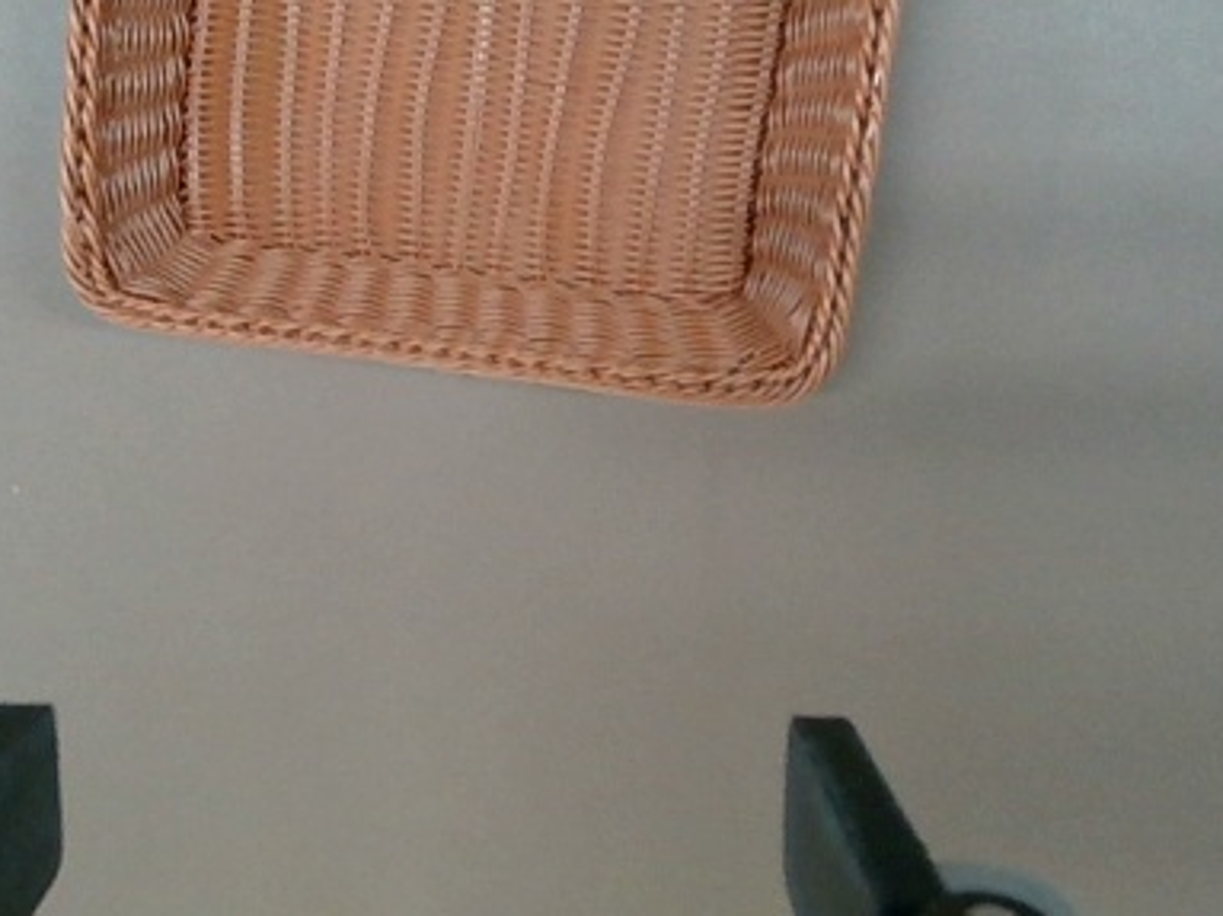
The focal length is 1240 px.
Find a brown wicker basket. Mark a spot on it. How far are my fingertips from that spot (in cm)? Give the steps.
Where the fingertips would meet: at (424, 784), depth ≈ 16.4 cm
Brown wicker basket: at (122, 81), depth ≈ 54.4 cm
Forward = object depth - fingertip depth = 54.4 - 16.4 = 38.0 cm
Right of the fingertips ≈ -15.6 cm
Down from the fingertips ≈ -16.6 cm
Straight-line distance = √(forward² + right² + down²) = √(38.0² + (-15.6)² + (-16.6)²) = 44.3 cm
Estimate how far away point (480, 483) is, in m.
0.614
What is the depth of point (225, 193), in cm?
58.9
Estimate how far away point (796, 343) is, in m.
0.546
